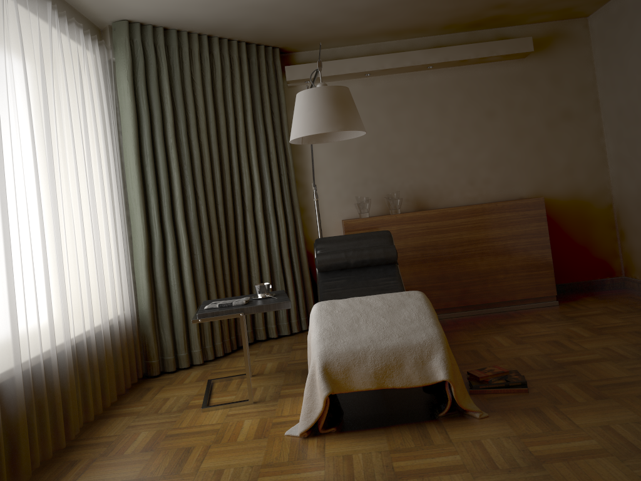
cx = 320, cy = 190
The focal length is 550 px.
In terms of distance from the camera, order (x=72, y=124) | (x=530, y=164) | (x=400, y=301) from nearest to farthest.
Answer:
(x=400, y=301), (x=72, y=124), (x=530, y=164)

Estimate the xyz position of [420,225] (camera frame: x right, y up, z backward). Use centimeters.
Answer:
(83, -28, -457)

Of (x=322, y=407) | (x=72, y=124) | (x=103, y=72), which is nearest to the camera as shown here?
(x=322, y=407)

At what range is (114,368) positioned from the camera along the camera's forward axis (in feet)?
10.9

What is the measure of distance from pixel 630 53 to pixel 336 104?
2885mm

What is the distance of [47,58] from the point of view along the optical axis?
291cm

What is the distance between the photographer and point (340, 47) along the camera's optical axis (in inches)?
200

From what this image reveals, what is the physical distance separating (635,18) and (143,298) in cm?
427

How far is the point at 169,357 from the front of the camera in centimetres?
381

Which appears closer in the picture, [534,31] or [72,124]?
[72,124]

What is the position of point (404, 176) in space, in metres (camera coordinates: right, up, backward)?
(0.76, 0.13, -5.04)

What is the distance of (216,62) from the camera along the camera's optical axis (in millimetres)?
4390

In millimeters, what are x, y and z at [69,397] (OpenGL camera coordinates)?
(-1215, -1002, -2681)

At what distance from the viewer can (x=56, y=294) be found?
2697 mm

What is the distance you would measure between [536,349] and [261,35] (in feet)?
10.1

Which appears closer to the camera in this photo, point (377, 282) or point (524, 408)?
point (524, 408)

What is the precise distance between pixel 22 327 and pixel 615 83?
4.74m

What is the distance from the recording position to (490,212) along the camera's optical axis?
457 centimetres

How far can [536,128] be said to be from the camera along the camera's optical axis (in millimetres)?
5035

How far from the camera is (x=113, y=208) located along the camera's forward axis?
3597 mm

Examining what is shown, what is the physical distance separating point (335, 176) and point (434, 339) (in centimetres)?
270

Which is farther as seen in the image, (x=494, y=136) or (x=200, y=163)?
(x=494, y=136)

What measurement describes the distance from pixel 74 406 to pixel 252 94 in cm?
276
